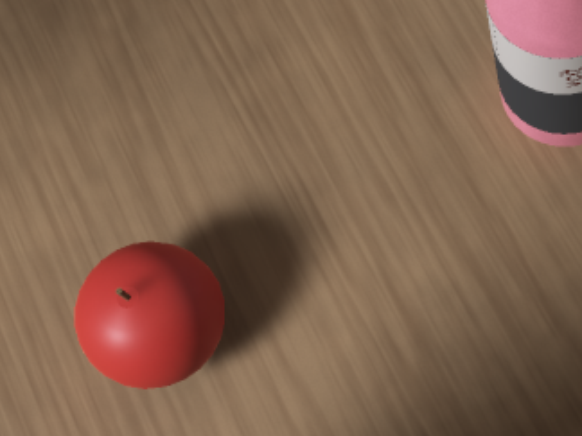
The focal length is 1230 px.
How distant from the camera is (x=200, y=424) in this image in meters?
0.544

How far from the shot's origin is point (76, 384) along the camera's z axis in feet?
1.844

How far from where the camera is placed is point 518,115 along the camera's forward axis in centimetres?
53.7

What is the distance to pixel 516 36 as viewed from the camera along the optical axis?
1.505ft

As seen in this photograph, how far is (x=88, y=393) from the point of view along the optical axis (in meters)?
0.559

